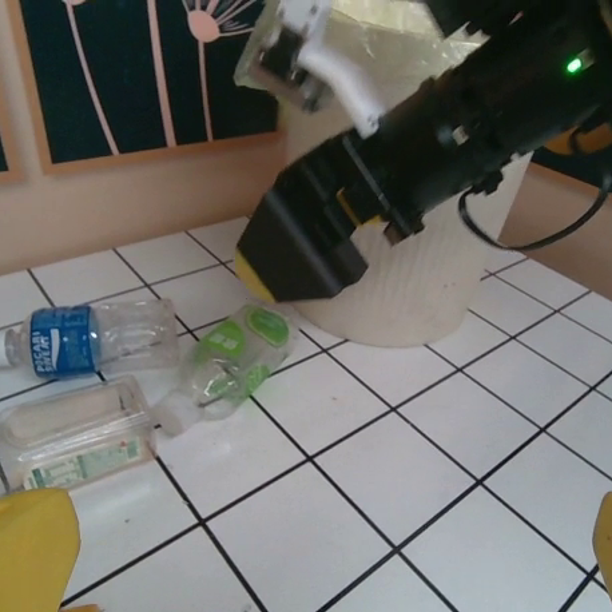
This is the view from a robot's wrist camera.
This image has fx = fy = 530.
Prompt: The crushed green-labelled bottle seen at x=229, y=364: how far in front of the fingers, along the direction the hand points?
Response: ~12.2 in

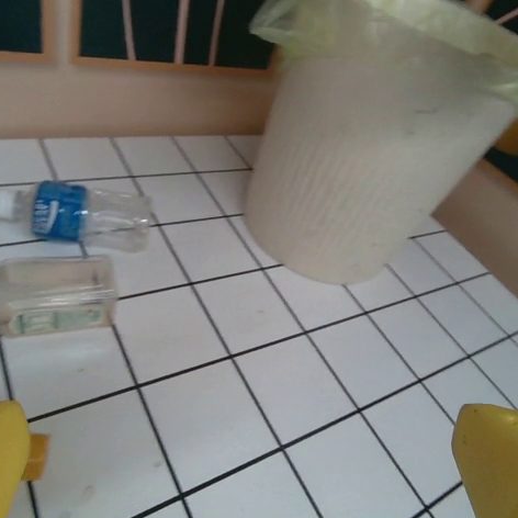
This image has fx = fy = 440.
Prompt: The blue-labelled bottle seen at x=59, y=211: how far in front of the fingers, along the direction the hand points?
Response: ~13.6 in

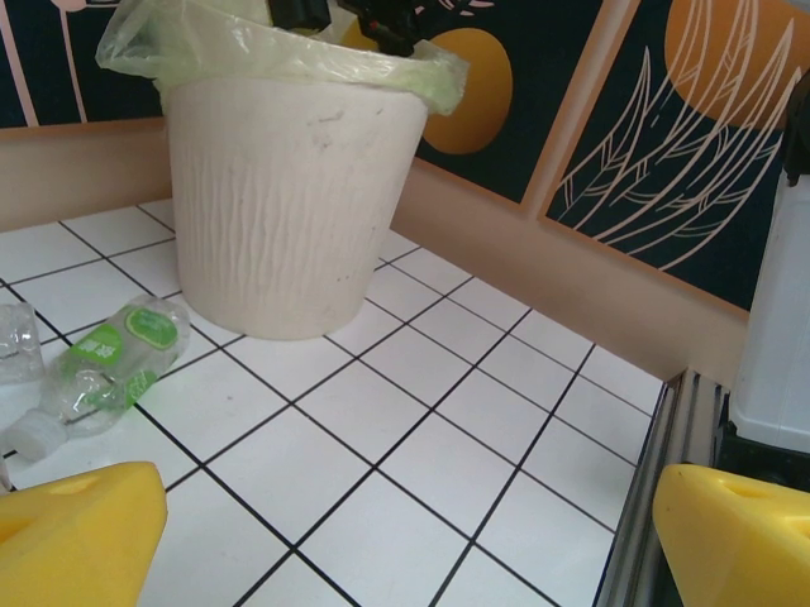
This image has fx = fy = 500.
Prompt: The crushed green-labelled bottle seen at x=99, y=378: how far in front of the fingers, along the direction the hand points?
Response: ~9.4 in

